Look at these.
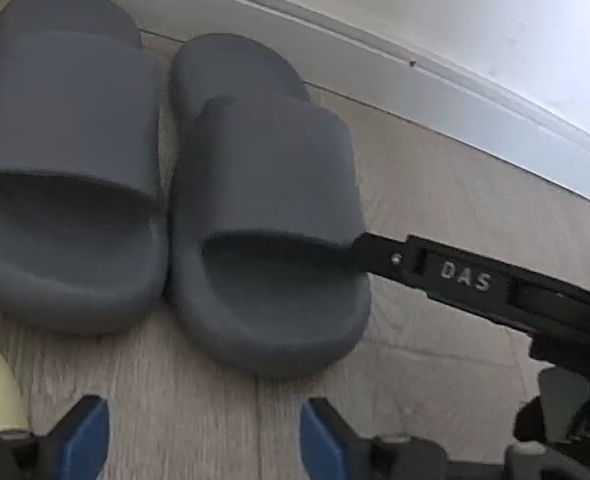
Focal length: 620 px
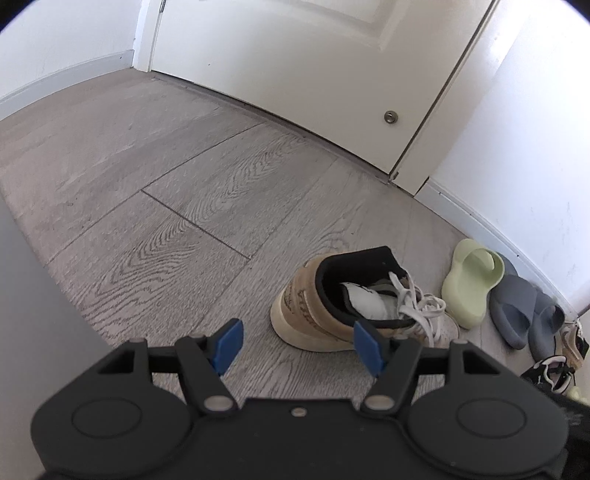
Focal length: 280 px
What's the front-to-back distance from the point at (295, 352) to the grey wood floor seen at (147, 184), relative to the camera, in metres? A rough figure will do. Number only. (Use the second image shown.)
0.07
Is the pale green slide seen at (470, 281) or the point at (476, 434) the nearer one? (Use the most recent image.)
point at (476, 434)
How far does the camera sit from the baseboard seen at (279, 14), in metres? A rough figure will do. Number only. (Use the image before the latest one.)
0.45
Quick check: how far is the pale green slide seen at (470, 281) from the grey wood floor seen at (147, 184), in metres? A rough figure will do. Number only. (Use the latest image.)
0.56
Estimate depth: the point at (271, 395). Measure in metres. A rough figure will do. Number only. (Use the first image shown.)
0.29
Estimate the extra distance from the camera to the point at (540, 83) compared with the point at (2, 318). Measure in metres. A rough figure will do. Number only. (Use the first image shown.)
0.29
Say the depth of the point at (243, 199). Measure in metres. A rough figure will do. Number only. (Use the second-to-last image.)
0.29
